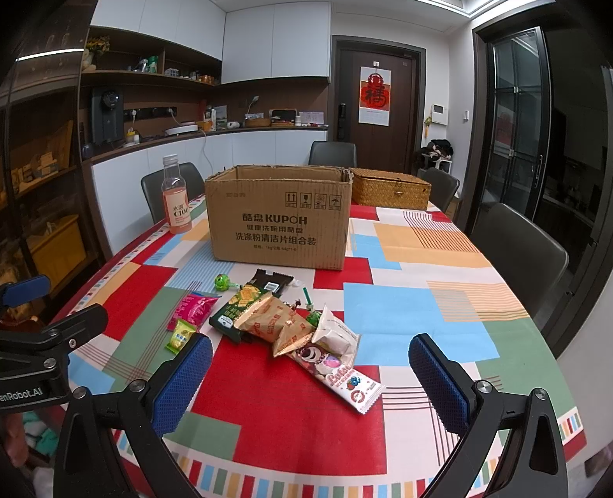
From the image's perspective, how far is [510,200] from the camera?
122.5 centimetres

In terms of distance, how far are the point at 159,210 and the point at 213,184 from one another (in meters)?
0.700

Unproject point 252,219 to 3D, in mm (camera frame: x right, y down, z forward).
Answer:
(-85, -47, 371)

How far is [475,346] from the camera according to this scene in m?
0.247

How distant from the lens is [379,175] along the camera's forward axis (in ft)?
2.375

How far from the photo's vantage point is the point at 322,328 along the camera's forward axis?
23.9 centimetres

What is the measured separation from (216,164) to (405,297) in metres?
1.915

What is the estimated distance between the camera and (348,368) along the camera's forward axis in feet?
0.734

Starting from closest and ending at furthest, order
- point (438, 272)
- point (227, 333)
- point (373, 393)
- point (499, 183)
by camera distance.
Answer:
point (373, 393) → point (227, 333) → point (438, 272) → point (499, 183)

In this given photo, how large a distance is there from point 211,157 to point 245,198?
5.508 feet

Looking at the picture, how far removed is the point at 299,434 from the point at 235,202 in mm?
324

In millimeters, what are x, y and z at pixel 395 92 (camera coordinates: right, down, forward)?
(942, -1710, 2059)

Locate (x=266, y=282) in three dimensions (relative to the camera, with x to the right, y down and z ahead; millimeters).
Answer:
(-58, 48, 338)

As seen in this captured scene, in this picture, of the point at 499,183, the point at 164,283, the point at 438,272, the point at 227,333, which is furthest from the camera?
the point at 499,183

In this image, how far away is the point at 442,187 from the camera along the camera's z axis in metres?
0.846

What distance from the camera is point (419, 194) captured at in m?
0.705

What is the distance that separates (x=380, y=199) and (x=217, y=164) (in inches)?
63.19

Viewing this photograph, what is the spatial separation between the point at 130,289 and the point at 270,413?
33.0cm

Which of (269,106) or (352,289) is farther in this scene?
(269,106)

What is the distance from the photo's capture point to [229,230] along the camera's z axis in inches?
15.18

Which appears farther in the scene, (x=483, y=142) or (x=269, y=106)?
(x=269, y=106)

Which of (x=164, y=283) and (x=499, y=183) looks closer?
(x=164, y=283)

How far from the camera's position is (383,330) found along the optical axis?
28.6cm
